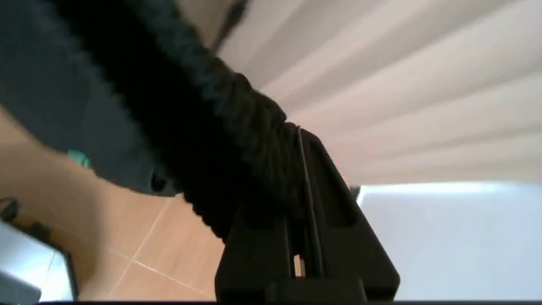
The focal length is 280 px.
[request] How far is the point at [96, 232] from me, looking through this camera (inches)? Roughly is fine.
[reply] I'd say 42 in.
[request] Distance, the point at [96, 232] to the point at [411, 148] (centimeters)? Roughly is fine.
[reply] Around 123 cm.
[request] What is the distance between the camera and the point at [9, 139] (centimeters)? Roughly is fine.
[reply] Around 100 cm.
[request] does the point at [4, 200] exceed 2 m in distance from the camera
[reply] no
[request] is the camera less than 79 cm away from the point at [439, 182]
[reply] no
